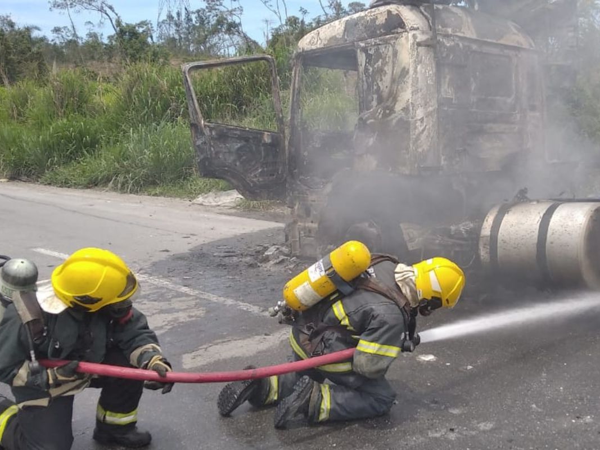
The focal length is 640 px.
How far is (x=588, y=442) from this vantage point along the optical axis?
2.77m

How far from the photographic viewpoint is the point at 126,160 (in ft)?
43.3

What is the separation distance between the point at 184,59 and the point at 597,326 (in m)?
20.4

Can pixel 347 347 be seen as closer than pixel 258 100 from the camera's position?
Yes

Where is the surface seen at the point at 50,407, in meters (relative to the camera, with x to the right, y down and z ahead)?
(-1.04, 0.76, 2.68)

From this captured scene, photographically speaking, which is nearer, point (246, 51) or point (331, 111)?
point (331, 111)

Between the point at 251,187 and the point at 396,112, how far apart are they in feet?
5.47

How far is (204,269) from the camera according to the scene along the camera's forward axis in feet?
20.6

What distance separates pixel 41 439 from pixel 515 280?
122 inches

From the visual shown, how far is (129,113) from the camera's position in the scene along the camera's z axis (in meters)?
14.6

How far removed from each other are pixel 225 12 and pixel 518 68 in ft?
59.8

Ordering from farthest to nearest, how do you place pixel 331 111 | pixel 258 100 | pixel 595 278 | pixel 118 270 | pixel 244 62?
pixel 258 100
pixel 331 111
pixel 244 62
pixel 595 278
pixel 118 270

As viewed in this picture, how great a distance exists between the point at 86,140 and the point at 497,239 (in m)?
12.5

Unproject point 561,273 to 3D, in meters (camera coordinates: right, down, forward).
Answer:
(1.64, 0.31, 4.05)

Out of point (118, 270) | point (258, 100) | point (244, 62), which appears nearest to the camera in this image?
point (118, 270)

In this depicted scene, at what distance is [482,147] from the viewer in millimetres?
5030

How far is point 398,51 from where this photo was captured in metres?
4.68

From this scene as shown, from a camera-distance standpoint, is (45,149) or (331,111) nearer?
(331,111)

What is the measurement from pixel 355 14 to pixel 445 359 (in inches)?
110

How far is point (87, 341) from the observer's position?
9.01 feet

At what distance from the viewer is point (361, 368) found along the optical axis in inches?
114

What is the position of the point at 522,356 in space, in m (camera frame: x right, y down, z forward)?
(1.30, 0.77, 3.77)

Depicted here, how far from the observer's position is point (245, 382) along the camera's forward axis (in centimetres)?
309
